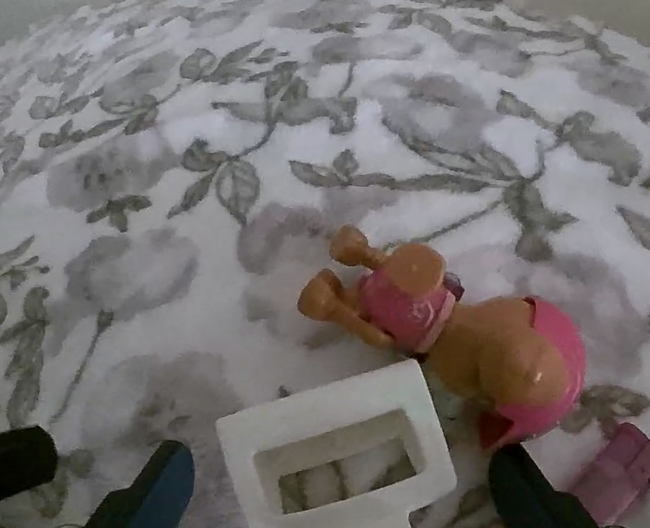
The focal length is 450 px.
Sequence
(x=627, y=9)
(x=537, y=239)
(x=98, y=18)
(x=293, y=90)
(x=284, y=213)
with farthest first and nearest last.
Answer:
(x=98, y=18) > (x=627, y=9) > (x=293, y=90) > (x=284, y=213) > (x=537, y=239)

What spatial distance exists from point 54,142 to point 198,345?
7.95 inches

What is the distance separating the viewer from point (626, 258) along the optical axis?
137 millimetres

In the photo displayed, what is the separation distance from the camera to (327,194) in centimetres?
17.3

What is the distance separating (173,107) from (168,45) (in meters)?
0.108

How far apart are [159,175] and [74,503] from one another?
14.5 cm

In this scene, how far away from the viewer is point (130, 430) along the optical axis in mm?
127

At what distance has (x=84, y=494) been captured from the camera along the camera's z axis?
0.115 m

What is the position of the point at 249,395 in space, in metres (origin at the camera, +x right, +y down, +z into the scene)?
(-0.023, 0.039, 0.129)

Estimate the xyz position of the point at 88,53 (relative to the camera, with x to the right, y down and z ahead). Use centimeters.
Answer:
(-21.8, -20.4, 34.0)

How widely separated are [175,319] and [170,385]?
25 millimetres

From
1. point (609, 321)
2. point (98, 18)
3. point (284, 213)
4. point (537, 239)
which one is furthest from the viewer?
point (98, 18)

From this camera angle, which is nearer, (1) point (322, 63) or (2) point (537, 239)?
(2) point (537, 239)

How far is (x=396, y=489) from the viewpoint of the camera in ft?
0.288

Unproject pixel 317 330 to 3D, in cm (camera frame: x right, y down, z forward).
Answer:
(-0.2, 2.1, 13.9)

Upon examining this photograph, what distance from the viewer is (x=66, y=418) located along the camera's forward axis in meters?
0.132

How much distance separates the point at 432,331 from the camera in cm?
10.1

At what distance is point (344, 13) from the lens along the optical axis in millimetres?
284

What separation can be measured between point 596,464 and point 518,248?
0.255 feet

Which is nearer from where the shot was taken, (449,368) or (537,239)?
(449,368)

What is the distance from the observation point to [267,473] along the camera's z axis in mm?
95

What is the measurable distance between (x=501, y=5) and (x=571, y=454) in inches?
12.27

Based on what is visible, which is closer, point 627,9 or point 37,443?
point 37,443
